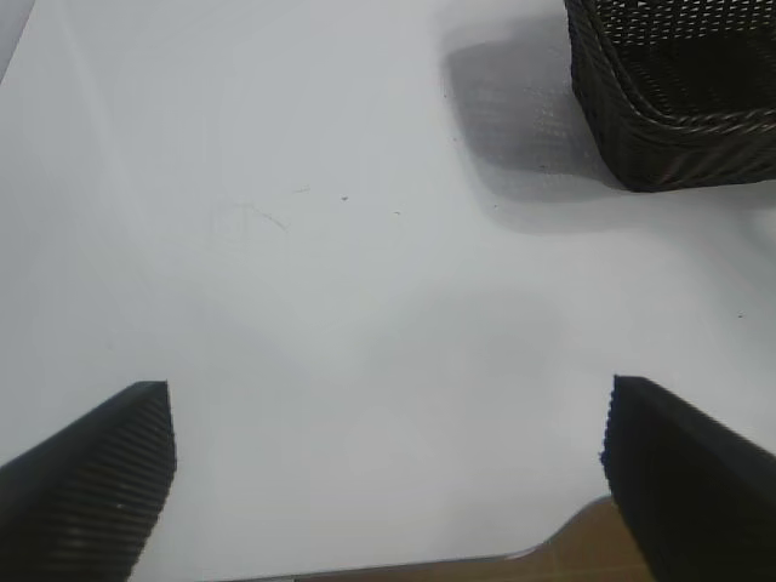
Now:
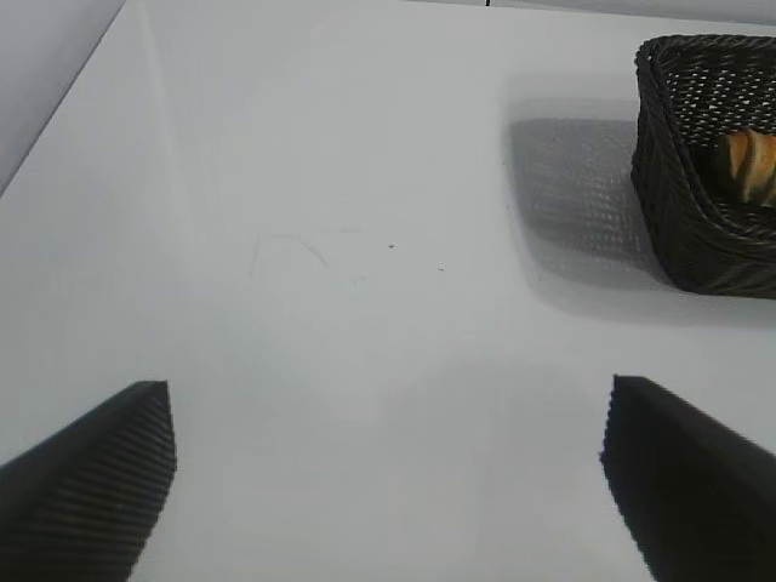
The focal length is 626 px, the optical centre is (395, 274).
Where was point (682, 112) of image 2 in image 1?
[611, 13]
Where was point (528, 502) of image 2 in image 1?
[509, 417]
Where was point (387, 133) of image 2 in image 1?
[325, 86]
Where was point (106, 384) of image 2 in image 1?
[88, 379]
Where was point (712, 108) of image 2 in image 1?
[641, 5]
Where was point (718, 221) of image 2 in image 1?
[652, 116]
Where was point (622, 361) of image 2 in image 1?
[583, 270]
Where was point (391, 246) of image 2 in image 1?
[344, 198]
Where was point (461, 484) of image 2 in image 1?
[444, 412]
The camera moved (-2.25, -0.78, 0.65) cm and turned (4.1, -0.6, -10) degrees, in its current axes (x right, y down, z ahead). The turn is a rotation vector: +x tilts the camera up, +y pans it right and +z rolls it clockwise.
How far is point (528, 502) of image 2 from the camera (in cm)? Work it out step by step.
Match in image 1: (509, 417)
Lens distortion: small
With the camera's turn undone = (509, 417) rotated by (-4.1, 0.6, 10) degrees = (487, 484)
Parallax in x = 487 - 528 = -41 px
Pixels from centre = 487 - 395 = 92 px
Depth = (focal length × move right - pixels from centre × move ahead) / parallax = (626 × (-2.25) - 92 × 0.65) / (-41) = (-1408.5 - 59.8) / (-41) = -1468.3 / (-41) = 35.8 cm
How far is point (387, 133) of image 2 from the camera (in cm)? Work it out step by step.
Match in image 1: (325, 86)
Lens distortion: small
With the camera's turn undone = (325, 86) rotated by (-4.1, 0.6, 10) degrees = (362, 125)
Parallax in x = 362 - 387 = -25 px
Pixels from centre = 362 - 395 = -33 px
Depth = (focal length × move right - pixels from centre × move ahead) / parallax = (626 × (-2.25) - (-33) × 0.65) / (-25) = (-1408.5 - (-21.45)) / (-25) = -1387.05 / (-25) = 55.5 cm
